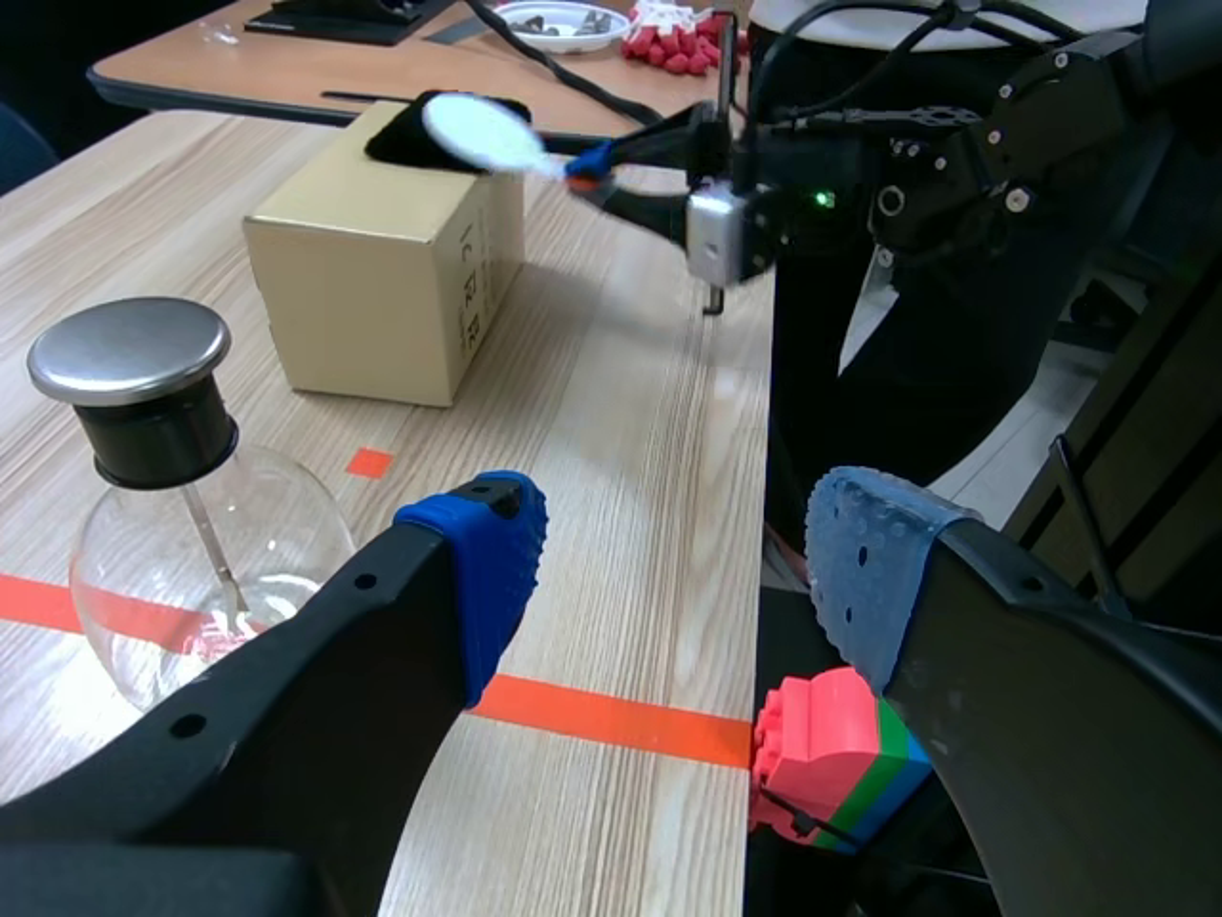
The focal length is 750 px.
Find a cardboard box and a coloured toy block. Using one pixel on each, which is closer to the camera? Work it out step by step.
Cardboard box: at (375, 258), depth ~ 36.8 cm
Coloured toy block: at (831, 755), depth ~ 25.3 cm
Compare the depths: 25.3 < 36.8
Answer: coloured toy block
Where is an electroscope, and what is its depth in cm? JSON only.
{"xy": [182, 518], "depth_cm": 23.1}
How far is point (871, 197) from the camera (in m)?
0.401
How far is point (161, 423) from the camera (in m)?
0.209
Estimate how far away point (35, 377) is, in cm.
19.4
